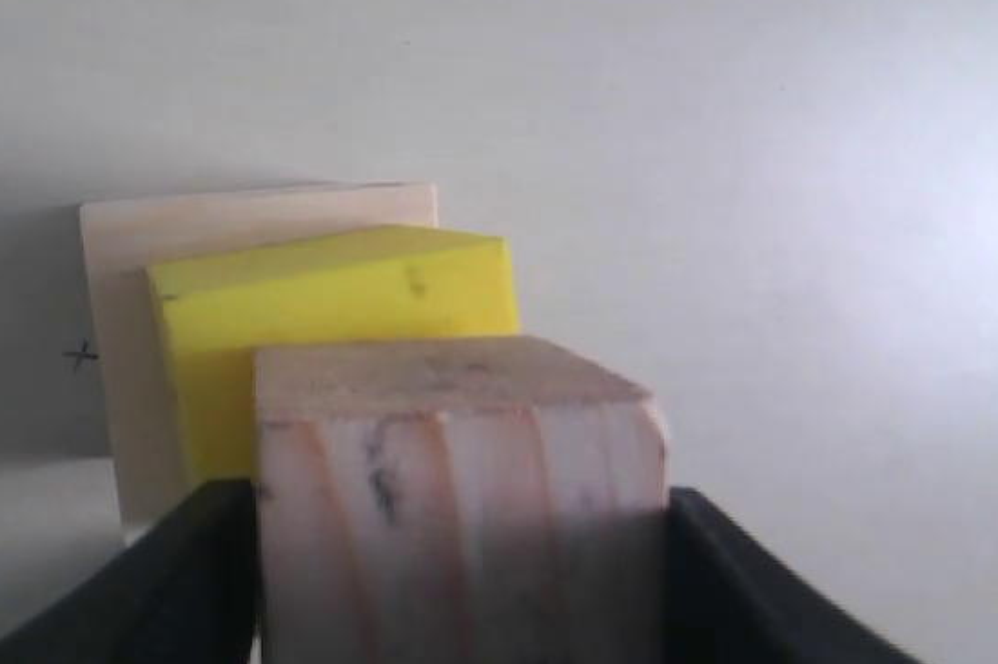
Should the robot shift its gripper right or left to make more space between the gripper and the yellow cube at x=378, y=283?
Right

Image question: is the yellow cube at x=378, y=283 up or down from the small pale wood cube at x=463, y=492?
Up

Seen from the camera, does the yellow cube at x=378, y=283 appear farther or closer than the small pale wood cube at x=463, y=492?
Farther

